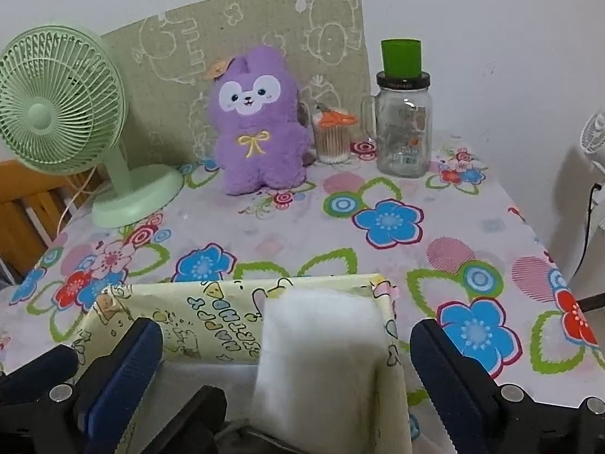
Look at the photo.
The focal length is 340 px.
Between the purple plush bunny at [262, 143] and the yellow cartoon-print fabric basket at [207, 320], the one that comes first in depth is the yellow cartoon-print fabric basket.
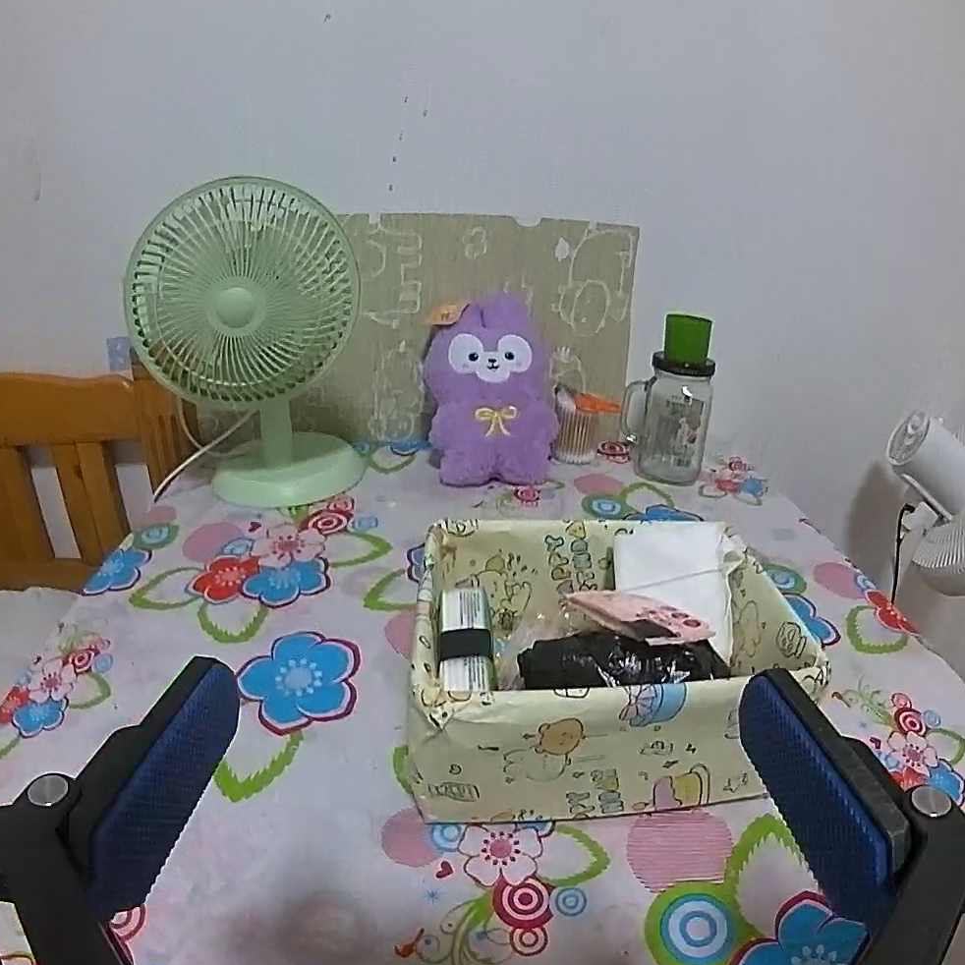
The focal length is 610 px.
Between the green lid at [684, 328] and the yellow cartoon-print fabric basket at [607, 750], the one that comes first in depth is the yellow cartoon-print fabric basket.
